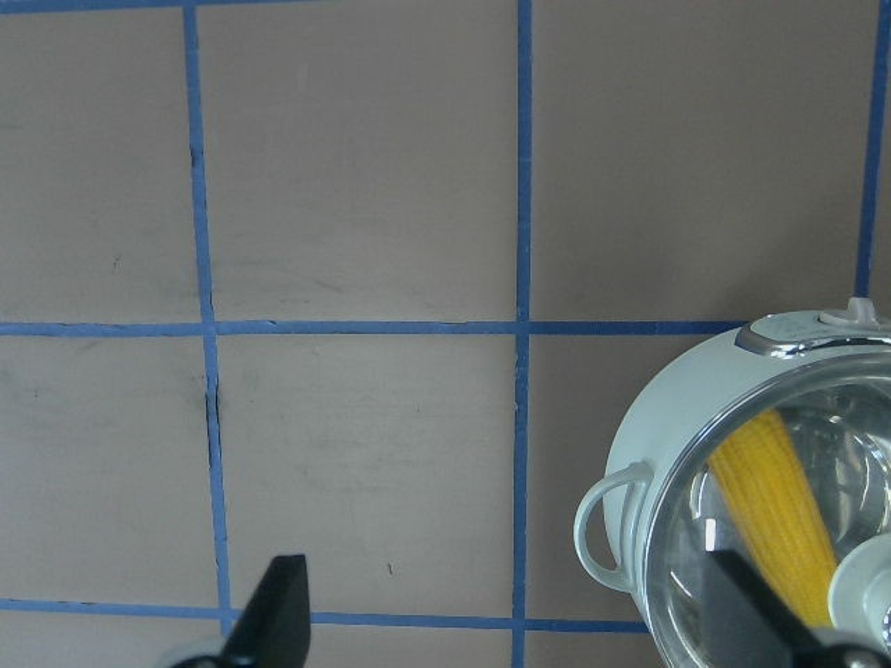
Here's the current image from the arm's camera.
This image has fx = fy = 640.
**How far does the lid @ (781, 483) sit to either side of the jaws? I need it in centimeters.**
Right by 18.5 centimetres

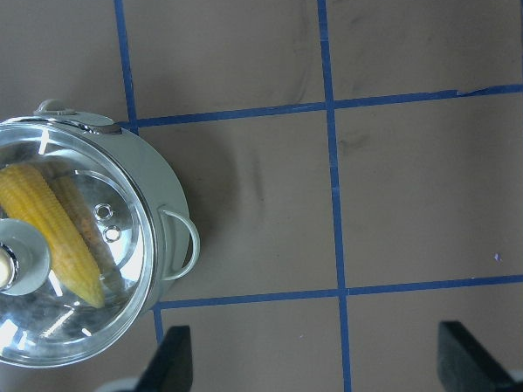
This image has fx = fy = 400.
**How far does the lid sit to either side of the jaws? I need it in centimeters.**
Left by 23.4 centimetres

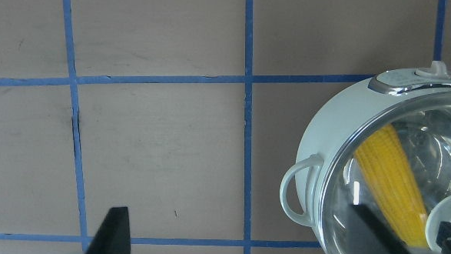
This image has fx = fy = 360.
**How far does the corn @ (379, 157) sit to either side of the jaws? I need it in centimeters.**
Right by 17.2 centimetres

